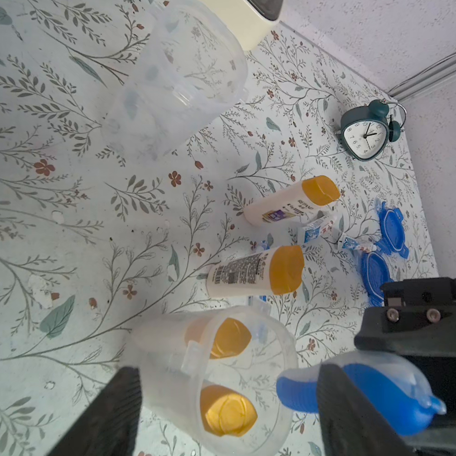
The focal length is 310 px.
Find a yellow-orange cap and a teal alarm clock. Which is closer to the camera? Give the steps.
Yellow-orange cap: pixel (287, 259), depth ≈ 25.6 cm
Teal alarm clock: pixel (370, 130), depth ≈ 56.9 cm
Comparison: 25.6 < 56.9
Answer: yellow-orange cap
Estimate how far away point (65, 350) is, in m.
0.241
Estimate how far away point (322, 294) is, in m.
0.438
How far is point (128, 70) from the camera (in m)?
0.333
